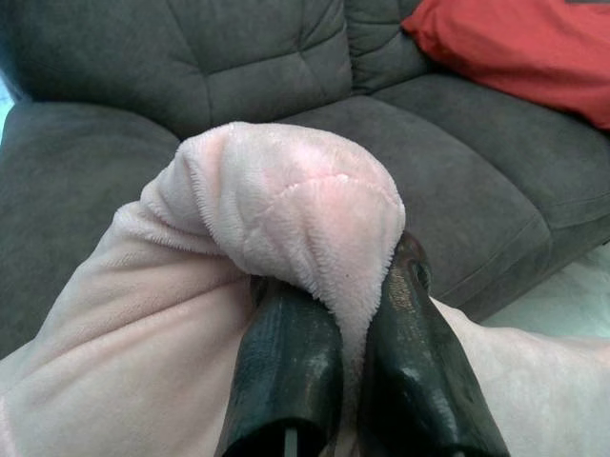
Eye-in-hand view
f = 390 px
- the depth at the plush at (294,195)? [millimetres] A rough figure will do. Just the number.
= 62
- Check whether the distance from the camera to the surface at (76,44) is below 1300 millimeters.
= Yes
- Let me know the depth of the surface at (439,171). [millimetres] A rough figure will do. Just the number.
= 656
- how far apart the surface at (18,111) and the plush at (294,195)
[millimetres] A rough figure will do. Just the number.
= 801
- Estimate the distance between the camera and the surface at (18,111). [millimetres] A rough figure will do. Just the number.
= 661
- The surface at (465,124) vs the surface at (208,391): is the first one farther from the camera?
= Yes
- How far is the surface at (6,281) from me, looking through this camera? [millimetres] A rough figure will do. Just the number.
= 351
- Estimate how far from the lens the surface at (279,191) is. [millimetres] A rough figure will do. Just the number.
= 63
